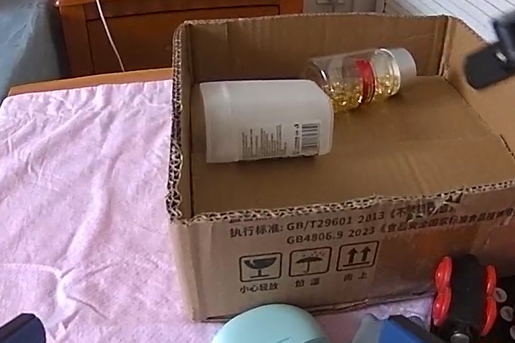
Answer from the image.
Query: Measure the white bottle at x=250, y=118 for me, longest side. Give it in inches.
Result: 3.2in
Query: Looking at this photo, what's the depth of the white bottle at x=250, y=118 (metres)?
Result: 0.316m
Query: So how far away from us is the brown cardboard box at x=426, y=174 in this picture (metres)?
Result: 0.329m
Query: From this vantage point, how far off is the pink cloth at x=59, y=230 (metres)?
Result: 0.330m
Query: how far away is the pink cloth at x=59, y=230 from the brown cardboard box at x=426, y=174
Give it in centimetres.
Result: 25.0cm
